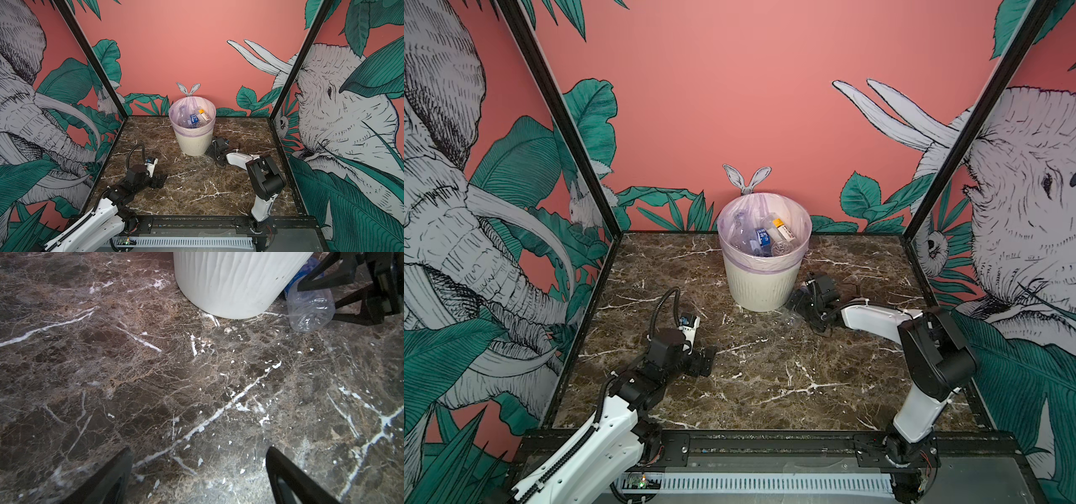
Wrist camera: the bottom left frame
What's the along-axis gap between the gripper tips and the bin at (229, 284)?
0.167m.
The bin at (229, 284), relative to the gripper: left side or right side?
Right.
